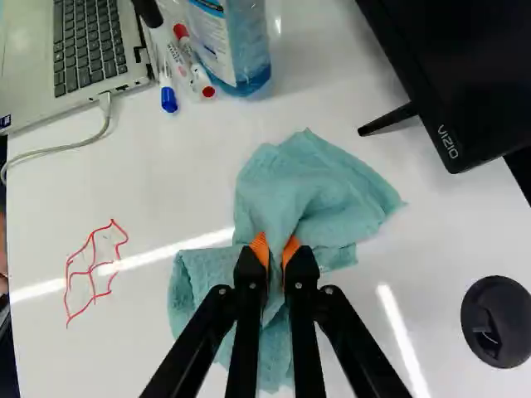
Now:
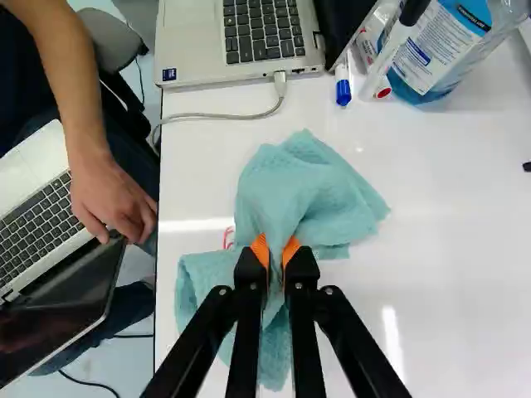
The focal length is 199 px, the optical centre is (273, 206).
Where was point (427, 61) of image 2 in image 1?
[215, 54]
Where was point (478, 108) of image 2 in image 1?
[307, 85]
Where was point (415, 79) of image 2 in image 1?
[221, 73]
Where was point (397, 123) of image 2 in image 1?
[227, 118]
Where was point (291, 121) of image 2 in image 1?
[124, 138]
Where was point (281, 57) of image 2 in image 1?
[105, 79]
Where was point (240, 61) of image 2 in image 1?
[67, 92]
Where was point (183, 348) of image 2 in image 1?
on the gripper
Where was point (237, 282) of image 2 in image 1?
on the gripper
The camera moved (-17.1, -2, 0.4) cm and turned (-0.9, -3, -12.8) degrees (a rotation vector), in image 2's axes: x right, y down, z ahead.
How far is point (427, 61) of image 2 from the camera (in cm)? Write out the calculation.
In image 1: (215, 54)
Lens distortion: small
Without the rotation = (215, 54) rotated by (0.9, 3, 12.8) degrees = (261, 42)
Parallax in x = 261 - 427 = -166 px
Pixels from centre = 261 - 273 = -12 px
Depth = (focal length * move right - pixels from centre * move ahead) / parallax = (199 * (-17.1) - (-12) * 0.4) / (-166) = (-3402.9 - (-4.8)) / (-166) = -3398.1 / (-166) = 20.5 cm
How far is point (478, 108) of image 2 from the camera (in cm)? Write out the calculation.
In image 1: (307, 85)
Lens distortion: too large to triangulate
Depth by eye: about 24.7 cm
